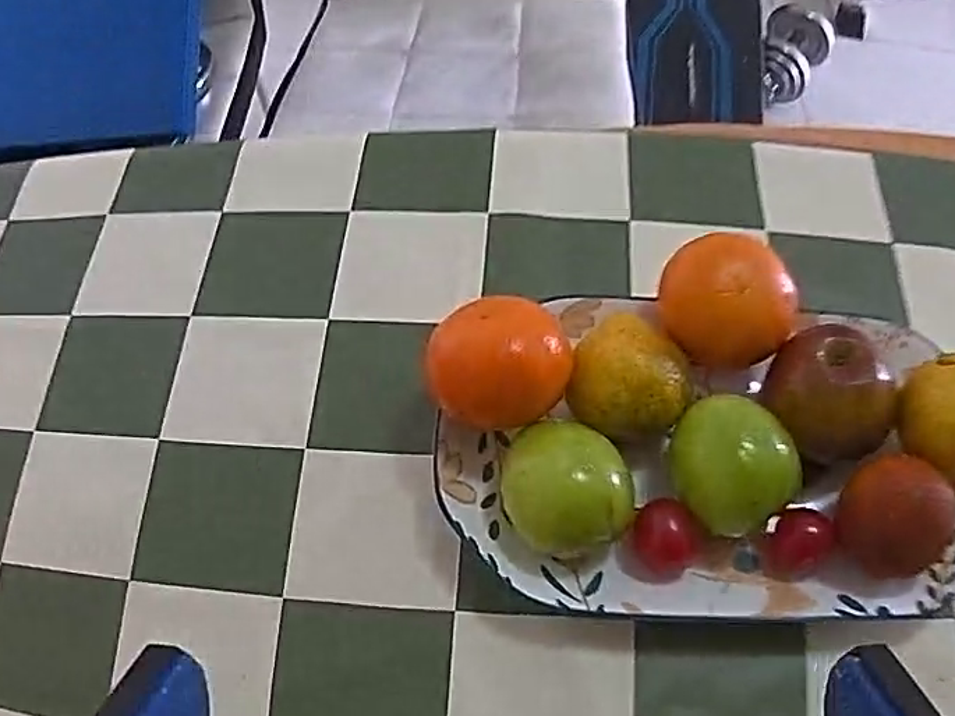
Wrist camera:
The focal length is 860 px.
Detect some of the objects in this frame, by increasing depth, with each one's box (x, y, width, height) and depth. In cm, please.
- green apple: [501, 419, 135, 137]; 33.8 cm
- green apple: [668, 394, 134, 144]; 34.4 cm
- orange fruit: [424, 295, 150, 135]; 34.7 cm
- dark red apple: [757, 323, 142, 139]; 35.2 cm
- small red fruit: [763, 507, 73, 72]; 35.3 cm
- small red fruit: [630, 497, 74, 84]; 35.3 cm
- yellow fruit: [566, 311, 128, 131]; 35.7 cm
- orange fruit: [657, 231, 142, 138]; 36.2 cm

